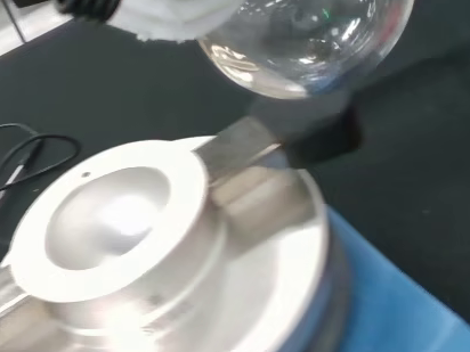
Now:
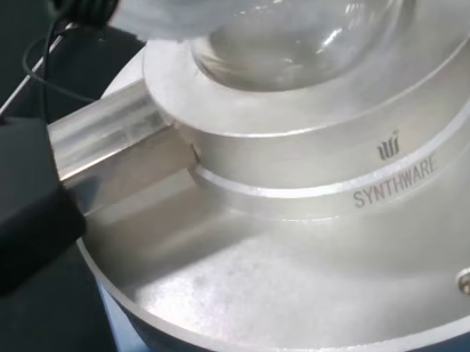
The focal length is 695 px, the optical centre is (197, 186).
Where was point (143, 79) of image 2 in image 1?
[15, 260]
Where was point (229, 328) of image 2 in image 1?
out of view
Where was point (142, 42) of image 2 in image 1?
hidden
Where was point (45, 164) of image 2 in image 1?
out of view
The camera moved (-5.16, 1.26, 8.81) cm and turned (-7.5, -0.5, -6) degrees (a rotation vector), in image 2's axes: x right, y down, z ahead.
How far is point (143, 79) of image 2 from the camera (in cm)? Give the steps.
Same point in image 1: (15, 260)
Lens distortion: small
Corrected for the turn = (15, 260) rotated by (7.5, 0.5, 6) degrees = (20, 150)
Parallax in x = 20 - 143 = -123 px
Pixels from centre = 20 - 197 = -177 px
Depth = (focal length * move right - pixels from centre * move ahead) / parallax = (695 * (-5.16) - (-177) * 8.81) / (-123) = (-3586.2 - (-1559.37)) / (-123) = -2026.83 / (-123) = 16.5 cm
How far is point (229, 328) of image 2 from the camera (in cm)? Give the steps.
Same point in image 1: out of view, so can't triangulate
Estimated depth ≈ 14.0 cm
